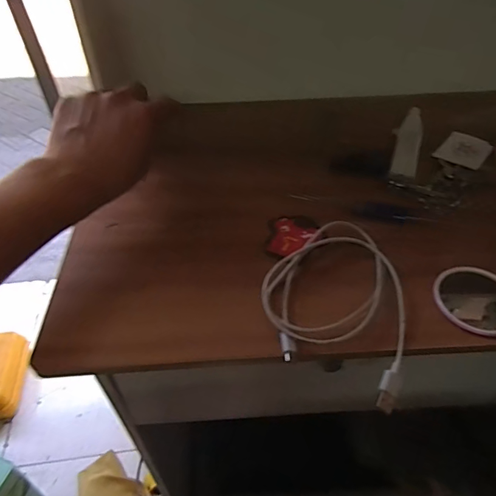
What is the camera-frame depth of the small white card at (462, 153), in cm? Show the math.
Opposite edges: (432, 156), (492, 146)
Real size across the line of sight ≈ 6.8 cm
Apparent size = √((492 - 432)² + (156 - 146)²) = 61 px
Focal length ≈ 430 px
Distance = focal length × real size / apparent size = 430 × 6.8 / 61 = 47.9 cm
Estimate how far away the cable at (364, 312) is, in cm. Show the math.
Opposite edges: (262, 282), (400, 388)
Real size across the line of sight ≈ 13.8 cm
Apparent size = √((400 - 262)² + (388 - 282)²) = 174 px
Distance = focal length × real size / apparent size = 430 × 13.8 / 174 = 34.1 cm
